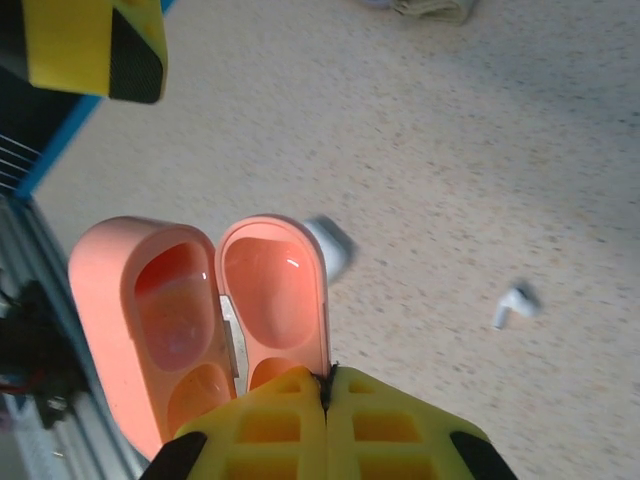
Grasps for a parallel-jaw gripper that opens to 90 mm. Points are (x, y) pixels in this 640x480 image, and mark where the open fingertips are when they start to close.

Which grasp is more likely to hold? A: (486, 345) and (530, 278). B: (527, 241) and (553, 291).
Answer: A

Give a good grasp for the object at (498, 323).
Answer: [[504, 280], [530, 332]]

